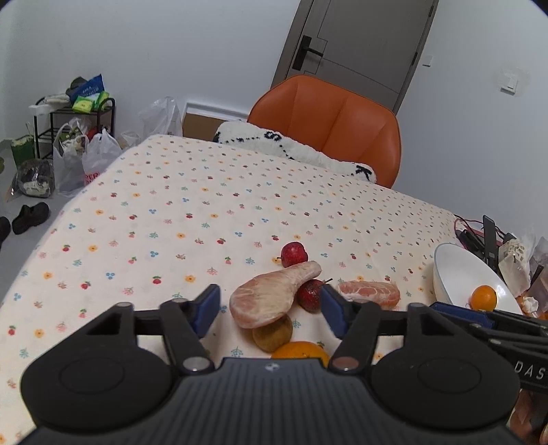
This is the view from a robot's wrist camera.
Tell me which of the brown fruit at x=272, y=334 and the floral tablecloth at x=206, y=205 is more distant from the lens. The floral tablecloth
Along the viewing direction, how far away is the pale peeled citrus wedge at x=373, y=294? Around 19.8 centimeters
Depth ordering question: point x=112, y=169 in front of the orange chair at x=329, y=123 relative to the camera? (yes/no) Yes
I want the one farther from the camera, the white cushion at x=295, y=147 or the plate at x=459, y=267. The white cushion
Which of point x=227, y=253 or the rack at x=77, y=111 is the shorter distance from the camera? Point x=227, y=253
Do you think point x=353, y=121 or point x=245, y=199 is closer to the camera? Point x=245, y=199
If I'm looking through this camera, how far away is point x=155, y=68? Around 123.1 centimeters
